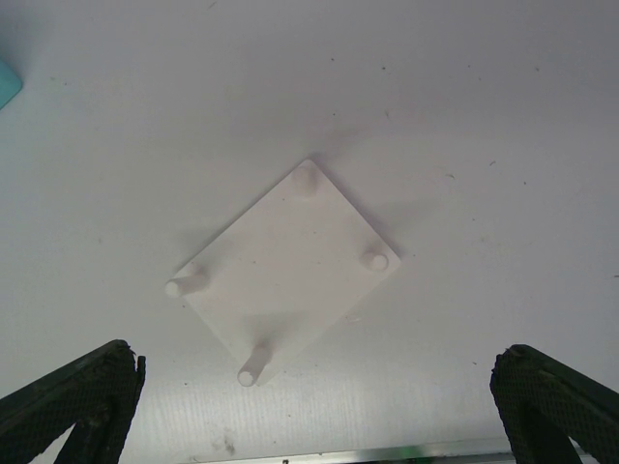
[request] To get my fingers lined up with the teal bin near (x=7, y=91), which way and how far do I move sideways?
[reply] Looks like 27.7 cm to the left.
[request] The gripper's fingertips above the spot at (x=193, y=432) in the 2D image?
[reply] Yes.
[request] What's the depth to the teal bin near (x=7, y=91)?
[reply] 34.1 cm, roughly.
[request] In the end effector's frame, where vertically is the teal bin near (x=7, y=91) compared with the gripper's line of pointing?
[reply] Estimate: 3.7 cm up.
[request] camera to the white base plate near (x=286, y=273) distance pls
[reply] 31.9 cm, roughly.
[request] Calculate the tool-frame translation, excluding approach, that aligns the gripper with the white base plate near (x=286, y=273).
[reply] Move the gripper 2.1 cm to the left and 9.9 cm down.
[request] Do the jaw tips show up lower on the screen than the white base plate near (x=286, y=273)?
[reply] Yes.
